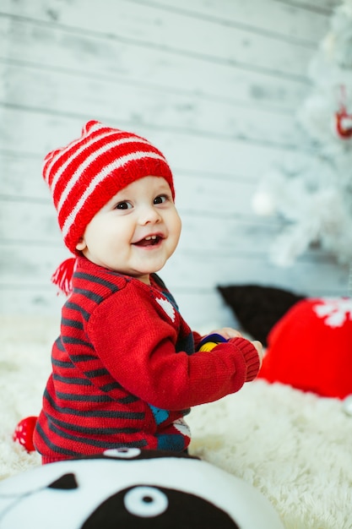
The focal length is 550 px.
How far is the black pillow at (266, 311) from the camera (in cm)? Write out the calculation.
Edge pixels: (218, 285), (272, 329)
True size ≈ 24.2 cm
Apparent size = √((272 - 218)² + (329 - 285)²) = 70 px
Depth = focal length · true size / apparent size = 550 · 24.2 / 70 = 190.1 cm
